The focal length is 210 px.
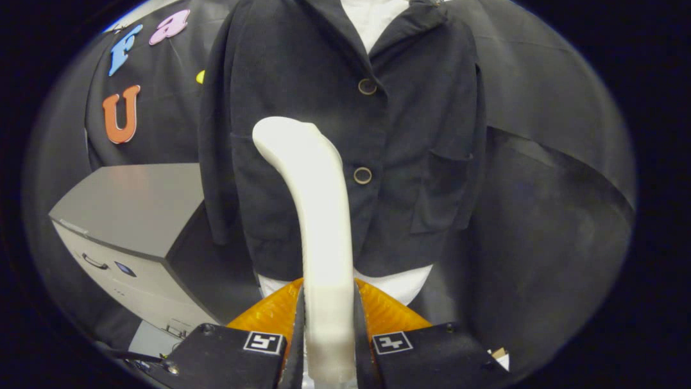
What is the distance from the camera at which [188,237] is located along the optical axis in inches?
8.38

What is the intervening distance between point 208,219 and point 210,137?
0.447ft

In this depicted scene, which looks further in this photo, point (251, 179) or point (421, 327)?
point (251, 179)

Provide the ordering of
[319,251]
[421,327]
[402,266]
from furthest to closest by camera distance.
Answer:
[402,266] > [319,251] > [421,327]

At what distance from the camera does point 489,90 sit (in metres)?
0.410

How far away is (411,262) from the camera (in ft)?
1.028

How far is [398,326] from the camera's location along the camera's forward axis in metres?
0.079

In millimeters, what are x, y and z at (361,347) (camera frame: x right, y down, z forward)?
(8, 74, 63)

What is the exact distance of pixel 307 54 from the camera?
0.561 ft

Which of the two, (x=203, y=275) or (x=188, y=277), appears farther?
(x=203, y=275)

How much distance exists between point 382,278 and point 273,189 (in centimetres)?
24.2

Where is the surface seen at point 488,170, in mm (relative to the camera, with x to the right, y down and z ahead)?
(415, -81, 488)

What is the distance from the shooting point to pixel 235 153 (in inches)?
7.97

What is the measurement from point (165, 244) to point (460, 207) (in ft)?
1.533

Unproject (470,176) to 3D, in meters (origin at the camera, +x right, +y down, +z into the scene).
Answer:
(0.220, -0.038, 0.314)

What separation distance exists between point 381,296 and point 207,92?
0.310 meters

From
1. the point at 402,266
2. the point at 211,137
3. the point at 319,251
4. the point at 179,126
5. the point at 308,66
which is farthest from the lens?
the point at 179,126

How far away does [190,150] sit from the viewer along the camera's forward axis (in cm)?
62.2

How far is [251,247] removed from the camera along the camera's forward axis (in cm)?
25.4

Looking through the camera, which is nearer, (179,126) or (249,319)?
(249,319)

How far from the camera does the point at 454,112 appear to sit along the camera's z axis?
247 millimetres

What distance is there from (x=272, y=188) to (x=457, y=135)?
0.869 feet

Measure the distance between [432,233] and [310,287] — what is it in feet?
0.823
